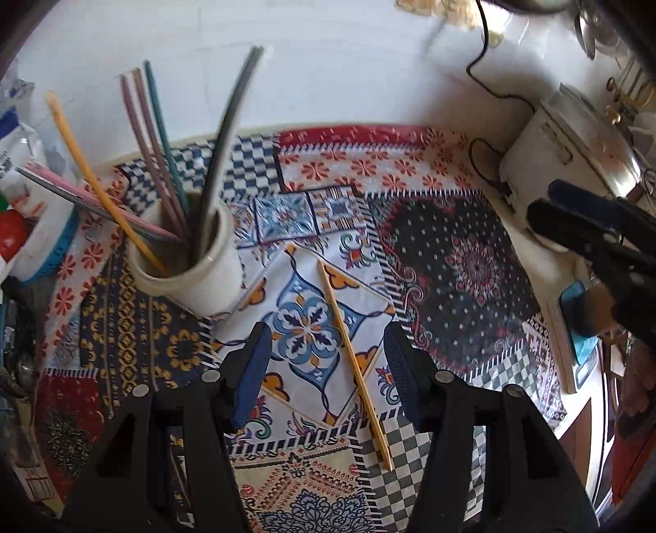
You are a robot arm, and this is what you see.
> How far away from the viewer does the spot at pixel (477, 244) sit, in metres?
approximately 0.323 m
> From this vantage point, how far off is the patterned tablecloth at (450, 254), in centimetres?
approximately 30.6 cm
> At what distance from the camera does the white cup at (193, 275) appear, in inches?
approximately 6.0 in
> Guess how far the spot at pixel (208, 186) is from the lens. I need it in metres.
approximately 0.167 m
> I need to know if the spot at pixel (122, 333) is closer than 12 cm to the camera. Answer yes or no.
no
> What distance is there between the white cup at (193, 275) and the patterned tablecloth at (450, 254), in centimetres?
approximately 29.6 cm
